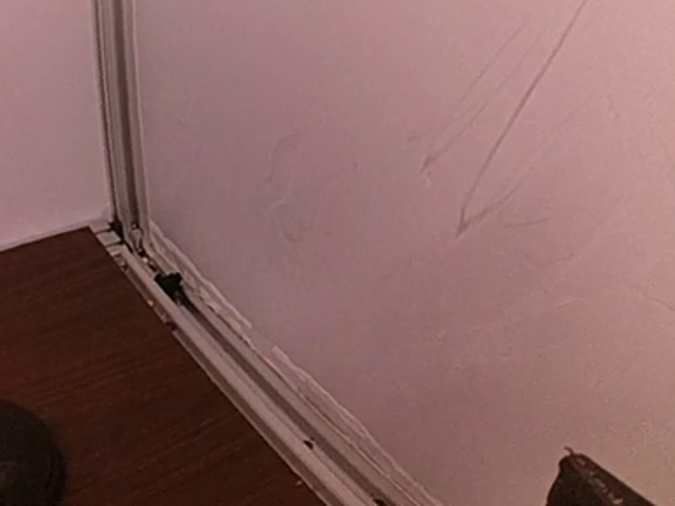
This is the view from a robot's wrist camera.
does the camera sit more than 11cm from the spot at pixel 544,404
Yes.
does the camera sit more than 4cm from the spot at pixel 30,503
Yes.
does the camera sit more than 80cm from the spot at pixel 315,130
No.
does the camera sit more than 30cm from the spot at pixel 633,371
No.
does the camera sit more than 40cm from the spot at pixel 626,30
No.
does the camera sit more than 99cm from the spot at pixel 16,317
No.
